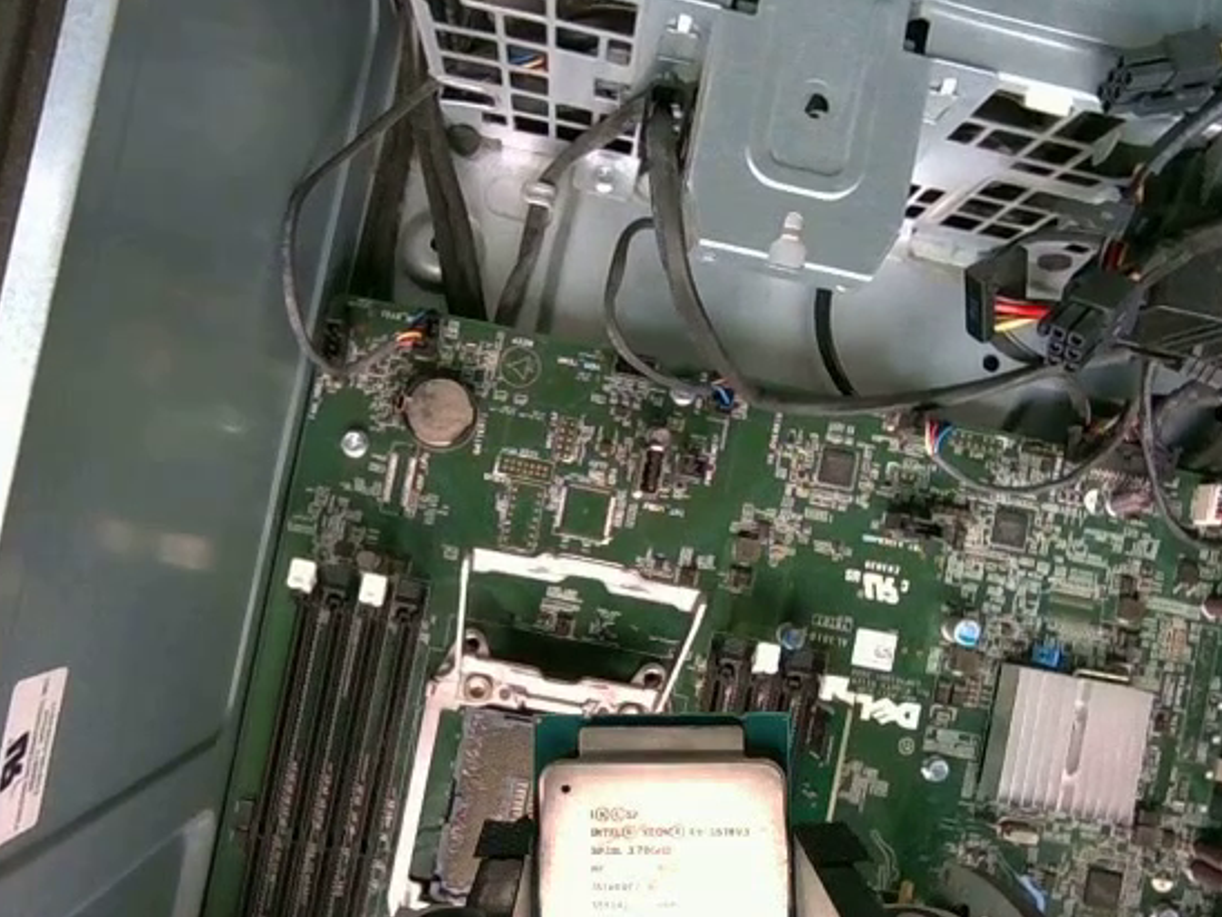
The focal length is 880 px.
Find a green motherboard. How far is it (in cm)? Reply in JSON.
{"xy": [879, 603], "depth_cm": 27.4}
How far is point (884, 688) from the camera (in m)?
0.27
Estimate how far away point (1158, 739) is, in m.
0.28
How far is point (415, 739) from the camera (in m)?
0.27
